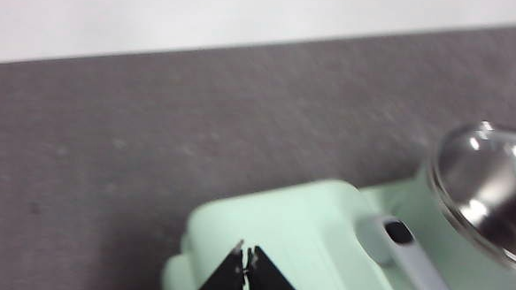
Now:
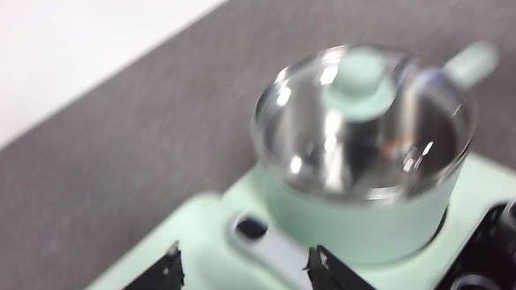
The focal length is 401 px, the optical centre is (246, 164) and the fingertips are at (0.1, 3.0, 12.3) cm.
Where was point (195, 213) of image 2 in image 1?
[332, 192]
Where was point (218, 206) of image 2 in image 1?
[358, 197]
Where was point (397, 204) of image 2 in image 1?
out of view
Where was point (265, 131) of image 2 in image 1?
[438, 162]
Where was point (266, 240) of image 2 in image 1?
[410, 250]
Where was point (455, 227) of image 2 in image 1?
out of view
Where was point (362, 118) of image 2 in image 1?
out of view
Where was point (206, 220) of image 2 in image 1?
[343, 203]
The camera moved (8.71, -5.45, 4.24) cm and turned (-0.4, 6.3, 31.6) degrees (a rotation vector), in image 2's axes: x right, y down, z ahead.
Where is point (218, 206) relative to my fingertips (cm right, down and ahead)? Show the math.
In image 1: (358, 197)
Lens distortion: small
Without the rotation = (358, 197) rotated by (0.4, -6.3, -31.6) degrees = (314, 143)
Shift in x = 314 - 218 = 96 px
Pixels from centre = 314 - 246 = 68 px
Depth = (focal length * move right - pixels from centre * move ahead) / shift = (401 * 8.71 - 68 * 4.24) / 96 = (3492.71 - 288.32) / 96 = 3204.39 / 96 = 33.4 cm
Right of the camera = (x - centre x) * depth / focal length = (218 - 246) * 33.4 / 401 = -2.3 cm
Down from the camera = (y - centre y) * depth / focal length = (206 - 164) * 33.4 / 401 = 3.5 cm
Offset = (right, down, depth) - fingertips = (-2.3, 3.5, 33.4) - (0.1, 3.0, 12.3) = (-2.4, 0.5, 21.1) cm
Would closing now pinch that exact spot? no
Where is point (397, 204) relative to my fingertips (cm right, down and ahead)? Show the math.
In image 1: out of view, so can't triangulate
Depth by eye: about 25.7 cm
Right of the camera = (x - centre x) * depth / focal length = (397 - 246) * 25.7 / 401 = 9.7 cm
Down from the camera = (y - centre y) * depth / focal length = (204 - 164) * 25.7 / 401 = 2.6 cm
Offset = (right, down, depth) - fingertips = (9.7, 2.6, 25.7) - (0.1, 3.0, 12.3) = (9.6, -0.4, 13.4) cm
Would closing now pinch that exact spot? no
